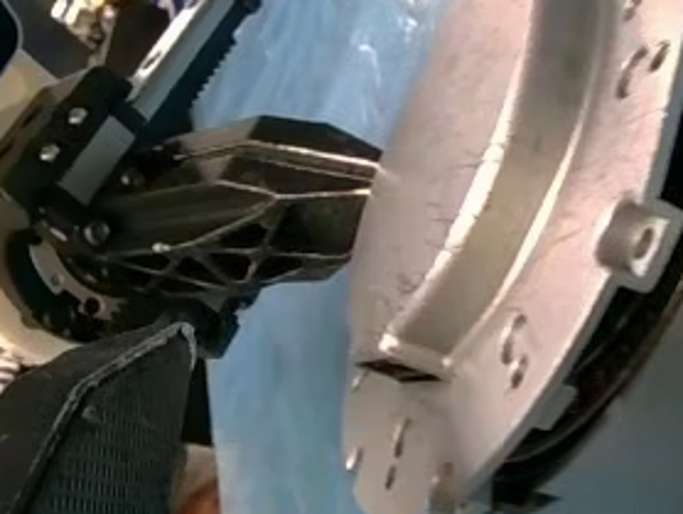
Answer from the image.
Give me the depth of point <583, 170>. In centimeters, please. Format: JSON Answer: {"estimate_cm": 9.4}
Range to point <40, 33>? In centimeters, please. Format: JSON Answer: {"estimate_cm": 23.7}
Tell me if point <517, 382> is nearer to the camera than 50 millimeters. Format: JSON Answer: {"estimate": false}
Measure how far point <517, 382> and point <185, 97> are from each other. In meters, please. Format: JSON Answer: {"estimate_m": 0.135}
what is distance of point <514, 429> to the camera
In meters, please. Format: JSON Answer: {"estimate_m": 0.090}
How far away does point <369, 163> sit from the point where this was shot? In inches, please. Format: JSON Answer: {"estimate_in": 6.4}
